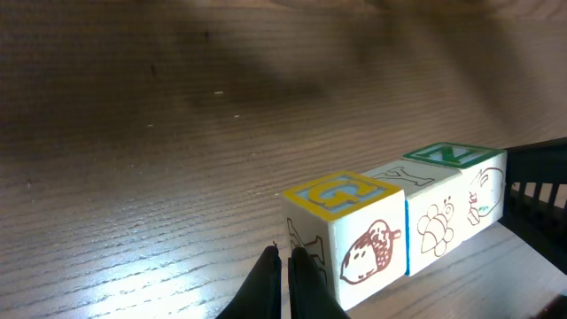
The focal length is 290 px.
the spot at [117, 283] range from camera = 15.3 cm
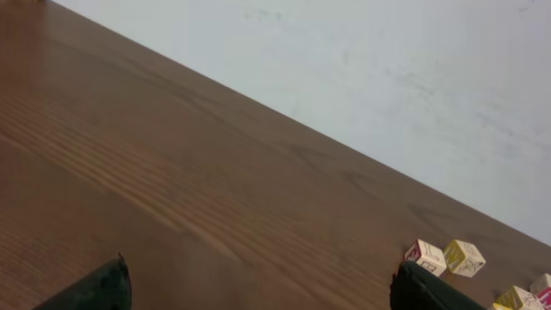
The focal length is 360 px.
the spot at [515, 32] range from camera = 49.5 cm
